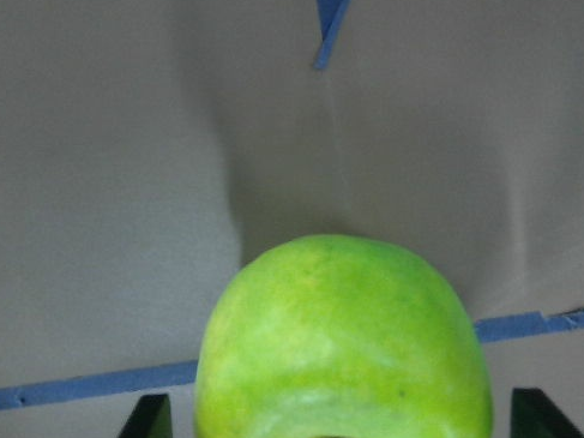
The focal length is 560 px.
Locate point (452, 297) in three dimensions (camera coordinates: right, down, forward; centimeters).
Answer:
(4.4, 2.1, 15.3)

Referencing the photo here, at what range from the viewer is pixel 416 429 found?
0.124 metres

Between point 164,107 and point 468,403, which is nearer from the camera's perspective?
point 468,403

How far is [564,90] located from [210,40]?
101mm

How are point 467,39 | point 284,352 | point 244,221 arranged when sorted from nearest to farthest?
point 284,352
point 467,39
point 244,221

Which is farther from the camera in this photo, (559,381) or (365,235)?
(559,381)

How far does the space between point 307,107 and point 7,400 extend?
0.520 feet

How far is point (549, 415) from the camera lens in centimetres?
12.8

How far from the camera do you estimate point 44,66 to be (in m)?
0.159

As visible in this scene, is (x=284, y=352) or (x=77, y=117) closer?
(x=284, y=352)

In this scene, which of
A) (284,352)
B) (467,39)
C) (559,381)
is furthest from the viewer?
(559,381)

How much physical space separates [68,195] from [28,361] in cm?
7.1

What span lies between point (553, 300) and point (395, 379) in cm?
9.3

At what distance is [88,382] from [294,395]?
0.114 metres

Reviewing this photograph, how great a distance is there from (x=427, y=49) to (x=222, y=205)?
77mm

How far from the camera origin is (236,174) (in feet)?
0.561

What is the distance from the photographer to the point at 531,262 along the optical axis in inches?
7.12

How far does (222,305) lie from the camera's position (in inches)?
5.99

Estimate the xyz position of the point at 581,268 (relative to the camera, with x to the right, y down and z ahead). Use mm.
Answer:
(94, 16, 181)

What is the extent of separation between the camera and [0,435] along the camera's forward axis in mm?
220

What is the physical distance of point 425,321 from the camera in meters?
0.128

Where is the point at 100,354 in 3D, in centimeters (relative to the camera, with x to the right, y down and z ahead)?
(-6.9, 4.8, 20.2)

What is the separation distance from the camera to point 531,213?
0.174 m
